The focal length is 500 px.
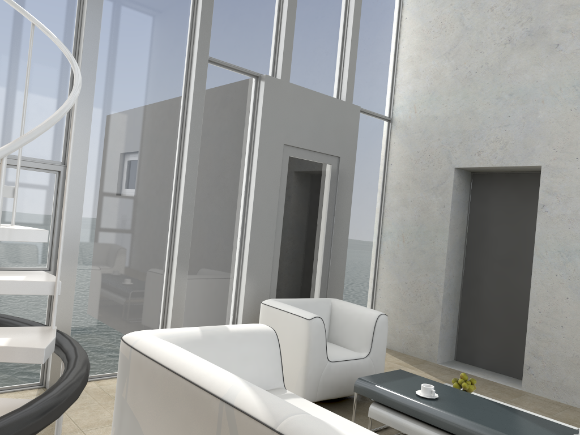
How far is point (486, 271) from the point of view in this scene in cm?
538

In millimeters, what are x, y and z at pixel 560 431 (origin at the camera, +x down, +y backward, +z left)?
(1124, -2633, -1418)

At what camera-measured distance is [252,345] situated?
2.89 metres

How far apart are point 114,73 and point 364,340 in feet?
9.32

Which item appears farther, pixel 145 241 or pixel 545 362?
pixel 545 362

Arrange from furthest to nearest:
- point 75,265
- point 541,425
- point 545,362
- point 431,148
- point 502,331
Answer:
point 431,148 > point 502,331 > point 545,362 > point 75,265 > point 541,425

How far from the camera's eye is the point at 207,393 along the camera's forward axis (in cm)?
192

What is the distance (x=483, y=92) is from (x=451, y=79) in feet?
1.41

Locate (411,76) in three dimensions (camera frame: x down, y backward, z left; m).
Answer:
(-1.65, -5.88, -1.42)

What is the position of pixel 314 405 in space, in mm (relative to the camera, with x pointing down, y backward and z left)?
(1013, -2702, -133)

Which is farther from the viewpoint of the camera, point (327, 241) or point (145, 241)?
point (327, 241)

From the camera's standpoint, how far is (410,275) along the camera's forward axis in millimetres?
5676

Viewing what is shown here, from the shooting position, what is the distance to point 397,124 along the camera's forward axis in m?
5.98

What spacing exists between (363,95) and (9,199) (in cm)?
382

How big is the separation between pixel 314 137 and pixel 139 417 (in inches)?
135

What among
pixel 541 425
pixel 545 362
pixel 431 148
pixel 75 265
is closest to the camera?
pixel 541 425

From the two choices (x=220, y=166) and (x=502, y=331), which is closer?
(x=220, y=166)

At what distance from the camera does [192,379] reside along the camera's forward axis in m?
2.02

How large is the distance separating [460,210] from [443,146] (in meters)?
0.72

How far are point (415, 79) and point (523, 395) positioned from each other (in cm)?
353

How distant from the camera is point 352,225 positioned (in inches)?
226

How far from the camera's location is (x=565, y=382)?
4398 millimetres

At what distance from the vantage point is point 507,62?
5.02m
